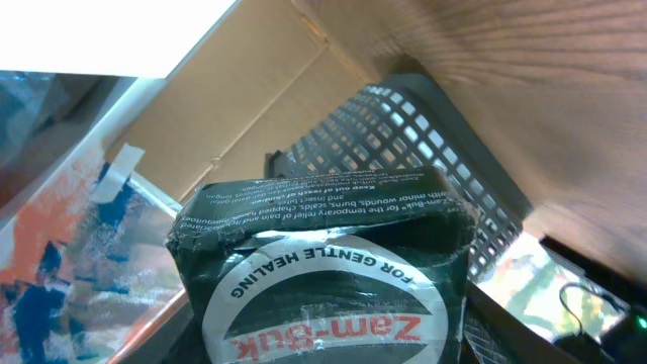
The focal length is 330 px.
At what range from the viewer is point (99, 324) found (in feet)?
3.040

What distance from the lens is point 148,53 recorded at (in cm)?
65.3

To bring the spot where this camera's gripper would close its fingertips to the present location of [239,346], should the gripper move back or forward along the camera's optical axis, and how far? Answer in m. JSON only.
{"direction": "back", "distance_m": 0.028}

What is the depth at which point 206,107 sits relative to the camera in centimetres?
83.5

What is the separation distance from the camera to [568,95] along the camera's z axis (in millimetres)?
259

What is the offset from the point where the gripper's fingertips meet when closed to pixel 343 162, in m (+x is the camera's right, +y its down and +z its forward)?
(0.032, -0.061, 0.371)

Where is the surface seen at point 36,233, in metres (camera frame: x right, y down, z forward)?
(-0.729, 0.135, 0.835)

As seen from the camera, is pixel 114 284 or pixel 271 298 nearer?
pixel 271 298

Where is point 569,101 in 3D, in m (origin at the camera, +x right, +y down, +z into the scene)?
(0.203, -0.064, 0.264)

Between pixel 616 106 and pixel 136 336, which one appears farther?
pixel 136 336

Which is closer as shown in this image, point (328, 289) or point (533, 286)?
point (328, 289)

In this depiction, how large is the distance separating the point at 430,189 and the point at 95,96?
917 mm

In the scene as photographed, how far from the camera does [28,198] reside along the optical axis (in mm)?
808

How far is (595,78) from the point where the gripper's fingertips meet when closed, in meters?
0.251

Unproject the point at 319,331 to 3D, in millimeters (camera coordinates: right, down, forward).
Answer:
(0, 30, 65)

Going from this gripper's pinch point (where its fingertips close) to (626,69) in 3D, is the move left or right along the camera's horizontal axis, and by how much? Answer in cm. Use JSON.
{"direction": "right", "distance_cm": 18.8}

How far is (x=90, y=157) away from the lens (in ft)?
2.659

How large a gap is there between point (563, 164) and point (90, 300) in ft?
3.659

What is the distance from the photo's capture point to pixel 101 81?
0.760 meters

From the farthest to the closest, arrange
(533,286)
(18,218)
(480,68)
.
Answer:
(533,286)
(18,218)
(480,68)

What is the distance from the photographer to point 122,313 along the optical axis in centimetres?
93.1

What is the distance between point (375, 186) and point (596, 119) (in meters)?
0.280

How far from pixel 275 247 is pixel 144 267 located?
39.40 inches

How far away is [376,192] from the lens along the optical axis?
0.068m

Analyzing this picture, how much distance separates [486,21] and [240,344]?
0.993ft

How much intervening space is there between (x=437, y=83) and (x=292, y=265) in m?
0.458

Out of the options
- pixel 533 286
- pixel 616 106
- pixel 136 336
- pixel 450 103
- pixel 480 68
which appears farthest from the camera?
pixel 533 286
